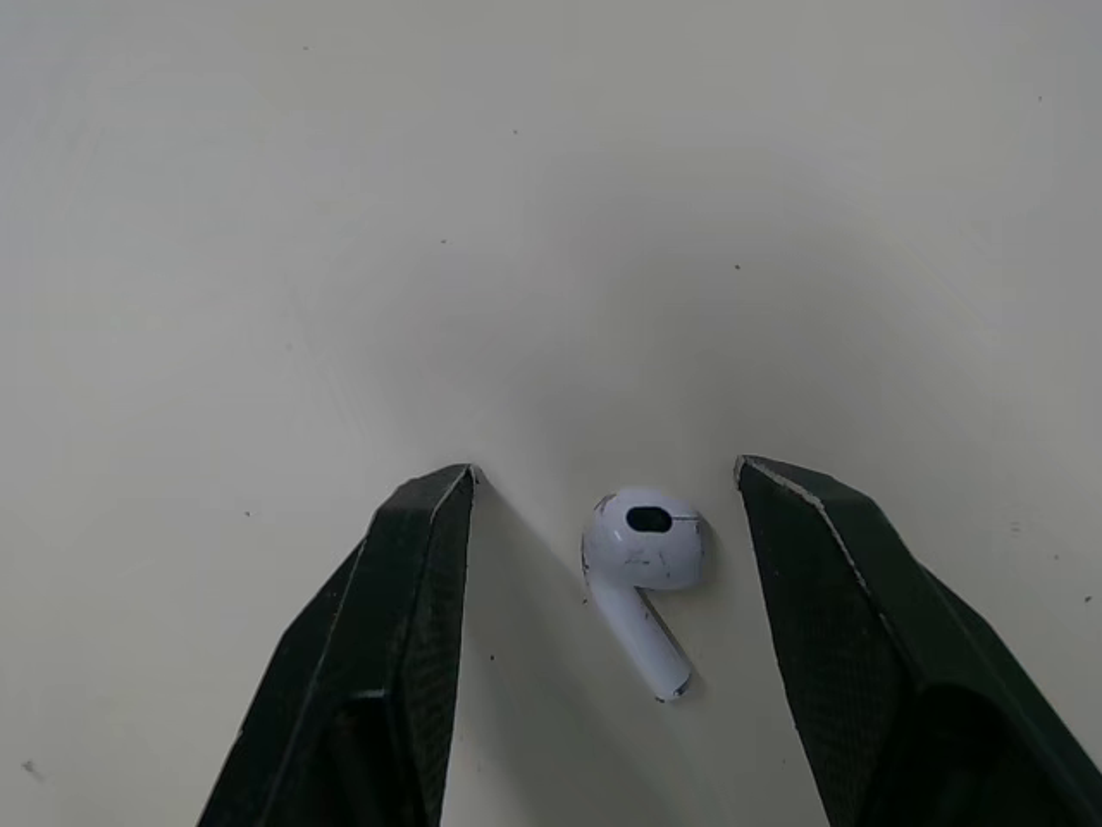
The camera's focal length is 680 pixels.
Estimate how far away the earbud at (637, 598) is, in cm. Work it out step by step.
Physical size ≈ 2.4 cm
Edges: (631, 657), (649, 491)
Apparent size = √((649 - 631)² + (657 - 491)²) = 167 px
Depth = focal length · physical size / apparent size = 680 · 2.4 / 167 = 9.8 cm
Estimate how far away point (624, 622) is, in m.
0.097
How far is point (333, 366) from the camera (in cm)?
10.6
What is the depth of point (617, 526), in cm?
9.8
